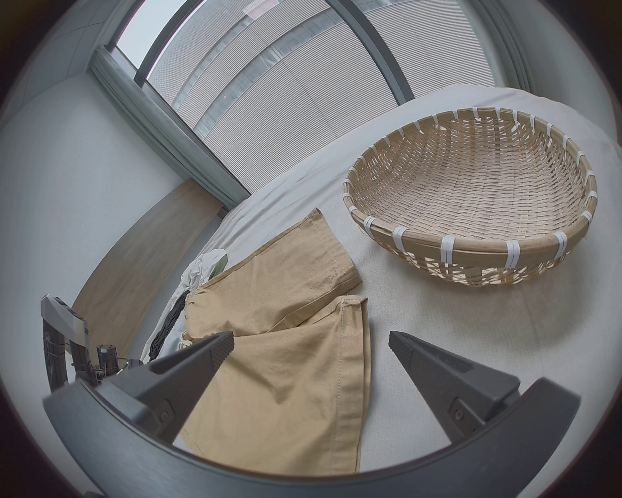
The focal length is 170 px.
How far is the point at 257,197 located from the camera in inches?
39.63

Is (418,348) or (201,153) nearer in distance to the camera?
(418,348)

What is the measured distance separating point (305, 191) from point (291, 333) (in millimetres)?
436

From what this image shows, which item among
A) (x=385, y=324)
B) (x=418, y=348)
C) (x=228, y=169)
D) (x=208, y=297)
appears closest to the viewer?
(x=418, y=348)

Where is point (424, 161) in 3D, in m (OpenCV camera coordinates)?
(0.184, -0.142, 0.220)

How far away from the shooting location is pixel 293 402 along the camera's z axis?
0.436ft

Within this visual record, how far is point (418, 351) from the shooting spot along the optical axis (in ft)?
0.20

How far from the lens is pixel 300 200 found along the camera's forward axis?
0.49 metres

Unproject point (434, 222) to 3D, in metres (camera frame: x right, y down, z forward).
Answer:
(0.152, -0.033, 0.174)

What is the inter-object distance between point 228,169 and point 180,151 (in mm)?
424

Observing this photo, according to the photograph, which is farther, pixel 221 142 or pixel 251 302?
pixel 221 142

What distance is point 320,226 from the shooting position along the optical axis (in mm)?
328

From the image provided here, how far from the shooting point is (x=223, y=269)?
53.7cm

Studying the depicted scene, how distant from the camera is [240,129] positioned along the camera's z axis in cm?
102.4

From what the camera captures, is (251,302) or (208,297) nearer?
(251,302)

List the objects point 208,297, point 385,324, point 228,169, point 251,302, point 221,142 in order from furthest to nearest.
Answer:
1. point 228,169
2. point 221,142
3. point 208,297
4. point 251,302
5. point 385,324

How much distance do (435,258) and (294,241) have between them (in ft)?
0.94

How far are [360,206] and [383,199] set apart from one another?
0.06 meters

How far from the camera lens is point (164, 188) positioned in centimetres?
103.1

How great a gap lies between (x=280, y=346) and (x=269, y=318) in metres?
0.04

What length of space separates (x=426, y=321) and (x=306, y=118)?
125.5cm

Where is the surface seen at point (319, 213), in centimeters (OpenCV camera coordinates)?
(1.9, -7.6, 35.4)

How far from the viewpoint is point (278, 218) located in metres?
0.50
